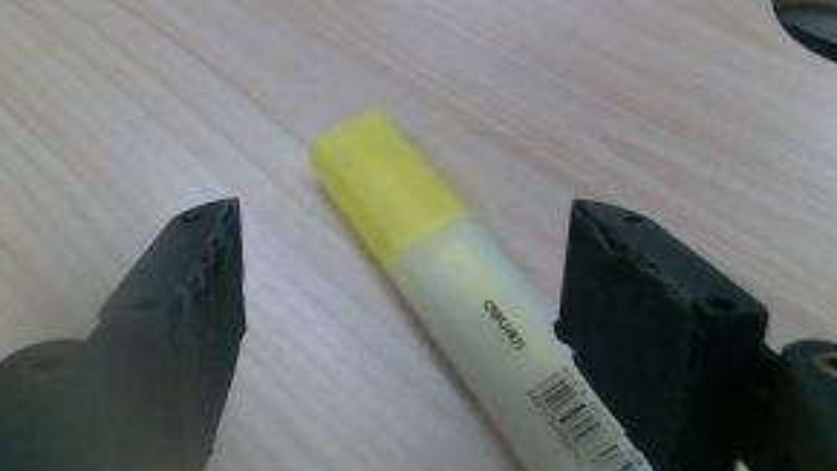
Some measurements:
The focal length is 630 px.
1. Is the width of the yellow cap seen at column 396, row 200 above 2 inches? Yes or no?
No.
